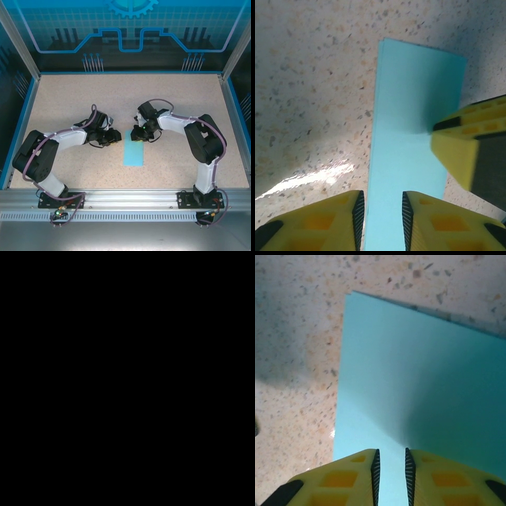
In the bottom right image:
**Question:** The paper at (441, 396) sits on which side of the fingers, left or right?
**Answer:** right

